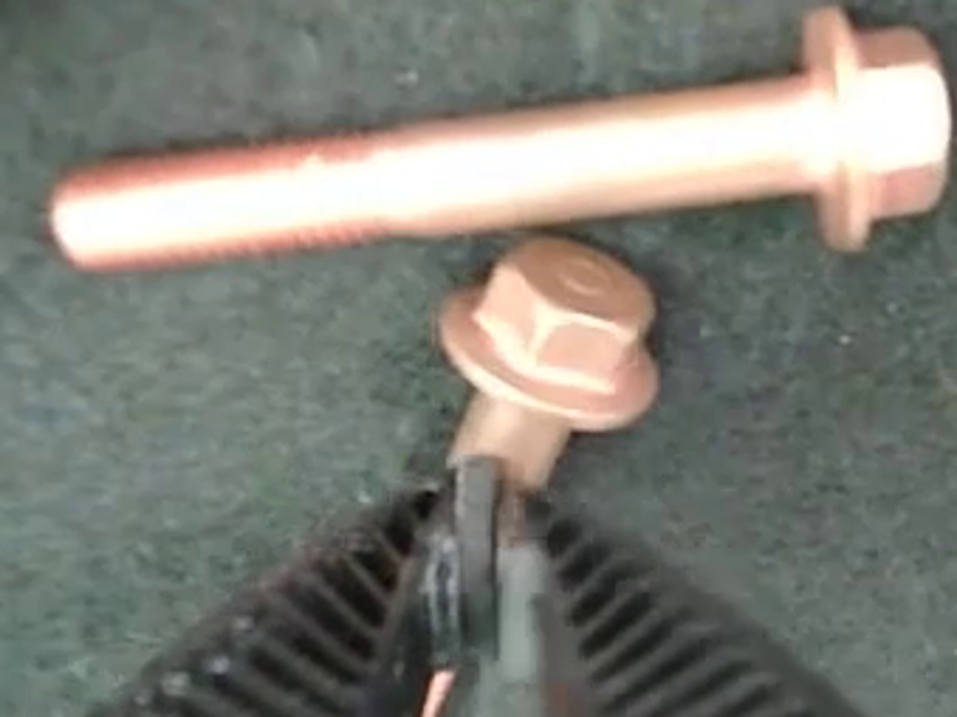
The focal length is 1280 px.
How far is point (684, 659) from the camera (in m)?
0.098
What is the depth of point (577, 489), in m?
0.134
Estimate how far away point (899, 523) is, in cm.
14.1
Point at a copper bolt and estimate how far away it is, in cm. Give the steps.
Location: (543, 337)
Edges: (467, 410), (645, 285)
Span in pixels = sqrt((645 - 467)^2 + (410 - 285)^2) = 218 px
Actual span ≈ 2.1 cm
Depth = focal length * actual span / span in pixels = 1280 * 2.1 / 218 = 12.3 cm
